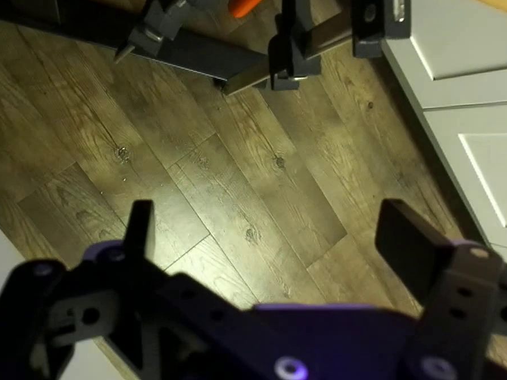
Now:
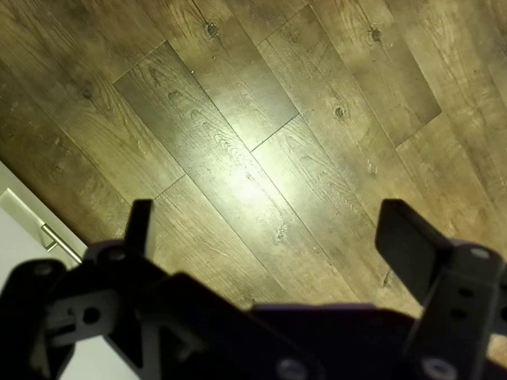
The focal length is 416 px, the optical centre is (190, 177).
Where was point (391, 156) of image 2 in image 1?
[303, 277]
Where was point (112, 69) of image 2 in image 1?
[18, 188]
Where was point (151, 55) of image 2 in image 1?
[60, 176]
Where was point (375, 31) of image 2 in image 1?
[279, 159]
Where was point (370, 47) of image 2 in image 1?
[276, 173]
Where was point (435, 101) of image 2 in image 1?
[340, 224]
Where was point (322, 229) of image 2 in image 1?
hidden
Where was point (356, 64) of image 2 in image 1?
[263, 188]
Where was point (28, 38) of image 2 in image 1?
out of view
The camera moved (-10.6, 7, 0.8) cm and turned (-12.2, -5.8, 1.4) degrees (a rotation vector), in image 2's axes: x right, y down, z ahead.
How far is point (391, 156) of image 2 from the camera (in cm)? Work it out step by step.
In image 1: (303, 277)
Lens distortion: small
Corrected for the turn = (303, 277) rotated by (12.2, 5.8, -1.4) degrees = (347, 185)
Parallax in x = 347 - 391 = -44 px
Pixels from centre = 347 - 190 = 157 px
Depth = (focal length * move right - pixels from centre * move ahead) / parallax = (416 * (-10.6) - 157 * 0.8) / (-44) = (-4409.6 - 125.6) / (-44) = -4535.2 / (-44) = 103.1 cm
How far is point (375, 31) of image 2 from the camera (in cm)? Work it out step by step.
In image 1: (279, 159)
Lens distortion: small
Corrected for the turn = (279, 159) rotated by (12.2, 5.8, -1.4) degrees = (327, 63)
Parallax in x = 327 - 375 = -48 px
Pixels from centre = 327 - 190 = 137 px
Depth = (focal length * move right - pixels from centre * move ahead) / parallax = (416 * (-10.6) - 137 * 0.8) / (-48) = (-4409.6 - 109.6) / (-48) = -4519.2 / (-48) = 94.1 cm
